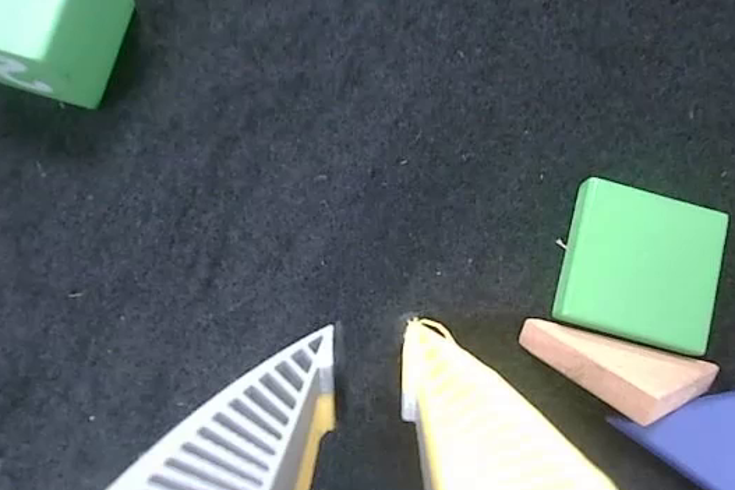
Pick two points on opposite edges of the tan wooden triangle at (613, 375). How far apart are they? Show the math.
Real span: about 1.5 cm
Opposite edges: (606, 403), (622, 341)
Span in the image = sqrt((622 - 606)^2 + (403 - 341)^2) = 64 px
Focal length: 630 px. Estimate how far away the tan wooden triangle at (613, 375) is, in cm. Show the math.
Distance from the camera = focal length * real span / span in the image = 630 * 1.5 / 64 = 14.8 cm
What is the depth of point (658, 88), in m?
0.157
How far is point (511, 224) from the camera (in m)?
0.152
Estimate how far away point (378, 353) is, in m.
0.147
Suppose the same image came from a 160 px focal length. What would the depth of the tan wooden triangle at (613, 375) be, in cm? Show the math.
Distance from the camera = focal length * real span / span in the image = 160 * 1.5 / 64 = 3.8 cm
